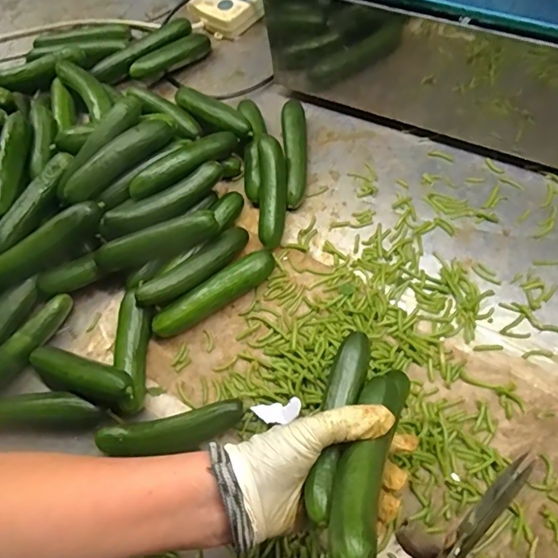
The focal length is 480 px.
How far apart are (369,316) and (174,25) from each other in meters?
0.501

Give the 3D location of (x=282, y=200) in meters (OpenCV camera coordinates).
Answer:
(0.004, -0.086, 0.518)

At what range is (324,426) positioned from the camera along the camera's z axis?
308mm

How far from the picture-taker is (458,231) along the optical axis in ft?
1.672

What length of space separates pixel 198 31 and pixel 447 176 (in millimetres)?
413

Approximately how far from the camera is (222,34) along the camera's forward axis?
68.1 centimetres

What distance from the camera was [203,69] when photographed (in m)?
0.671

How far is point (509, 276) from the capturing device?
480 millimetres

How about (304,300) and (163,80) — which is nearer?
(304,300)

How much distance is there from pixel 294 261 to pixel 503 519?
30.0 centimetres

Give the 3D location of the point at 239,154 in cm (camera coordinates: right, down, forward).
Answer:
(-4.7, -14.7, 56.5)

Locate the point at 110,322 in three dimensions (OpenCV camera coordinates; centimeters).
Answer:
(-18.0, 4.7, 50.8)

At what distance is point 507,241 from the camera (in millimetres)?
499

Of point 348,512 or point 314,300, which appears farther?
point 314,300

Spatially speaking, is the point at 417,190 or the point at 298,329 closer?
the point at 298,329

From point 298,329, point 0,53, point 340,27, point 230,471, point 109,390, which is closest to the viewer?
point 230,471

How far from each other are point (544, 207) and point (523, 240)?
46 mm

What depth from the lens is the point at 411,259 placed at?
500 millimetres

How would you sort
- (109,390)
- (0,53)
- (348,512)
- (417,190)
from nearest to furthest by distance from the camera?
(348,512)
(109,390)
(417,190)
(0,53)

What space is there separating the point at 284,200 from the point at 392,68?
245 mm

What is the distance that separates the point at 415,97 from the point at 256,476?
1.582 ft

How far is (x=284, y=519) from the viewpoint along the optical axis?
1.012ft

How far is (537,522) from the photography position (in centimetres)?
38.7
